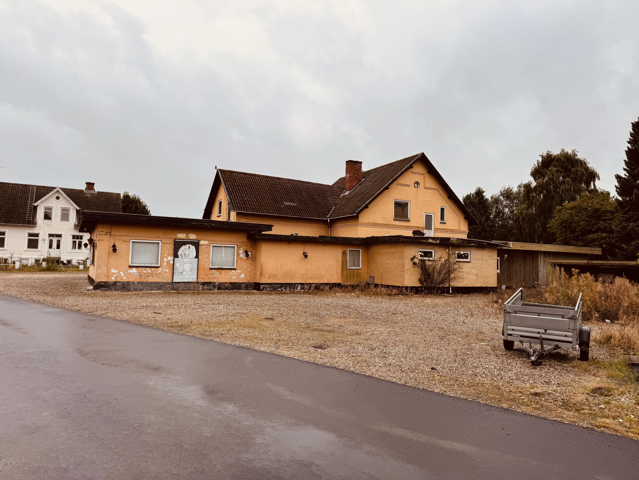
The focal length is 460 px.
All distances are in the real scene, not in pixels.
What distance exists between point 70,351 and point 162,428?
429 centimetres

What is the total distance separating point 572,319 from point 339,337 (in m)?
4.58

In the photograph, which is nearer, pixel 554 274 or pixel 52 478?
pixel 52 478

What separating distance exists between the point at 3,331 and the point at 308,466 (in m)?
8.75

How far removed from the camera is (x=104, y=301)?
52.5ft

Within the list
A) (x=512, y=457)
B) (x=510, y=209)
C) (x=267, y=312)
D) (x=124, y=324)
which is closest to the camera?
(x=512, y=457)

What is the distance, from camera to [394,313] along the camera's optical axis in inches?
588

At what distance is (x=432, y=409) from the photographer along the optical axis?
5375 mm

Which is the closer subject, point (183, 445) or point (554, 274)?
point (183, 445)

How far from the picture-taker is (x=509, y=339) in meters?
8.64

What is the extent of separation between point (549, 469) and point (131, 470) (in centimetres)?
347

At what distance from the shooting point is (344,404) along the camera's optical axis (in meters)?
5.50

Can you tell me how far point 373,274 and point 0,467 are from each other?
22.8 meters

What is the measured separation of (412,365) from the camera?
7.61 metres

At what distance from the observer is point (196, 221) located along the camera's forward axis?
21.7m

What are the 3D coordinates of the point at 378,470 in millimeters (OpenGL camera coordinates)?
(486, -1901, -3770)

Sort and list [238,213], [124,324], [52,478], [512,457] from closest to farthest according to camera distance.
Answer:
[52,478] < [512,457] < [124,324] < [238,213]

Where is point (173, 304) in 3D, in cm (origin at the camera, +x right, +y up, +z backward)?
(-506, -222, -1579)

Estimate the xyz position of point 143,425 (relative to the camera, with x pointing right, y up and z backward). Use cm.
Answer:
(-176, -186, -457)

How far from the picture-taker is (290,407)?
531cm

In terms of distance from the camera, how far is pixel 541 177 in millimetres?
44875

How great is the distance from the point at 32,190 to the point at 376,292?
39.5 meters

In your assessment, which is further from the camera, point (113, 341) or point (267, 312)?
point (267, 312)
